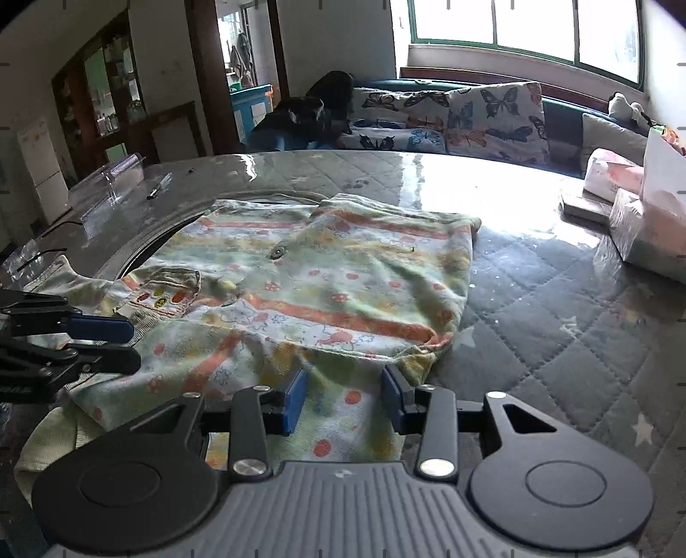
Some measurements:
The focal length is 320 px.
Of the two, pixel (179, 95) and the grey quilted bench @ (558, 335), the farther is pixel (179, 95).
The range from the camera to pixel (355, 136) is 1589 mm.
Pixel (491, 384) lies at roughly 166 mm from the camera.
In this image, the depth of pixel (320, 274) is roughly 256 mm.
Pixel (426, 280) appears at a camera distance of 225 mm.
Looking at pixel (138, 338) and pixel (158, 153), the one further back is pixel (158, 153).
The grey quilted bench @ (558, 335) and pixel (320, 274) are 188 mm apart.
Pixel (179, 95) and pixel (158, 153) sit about 711 mm from each other.
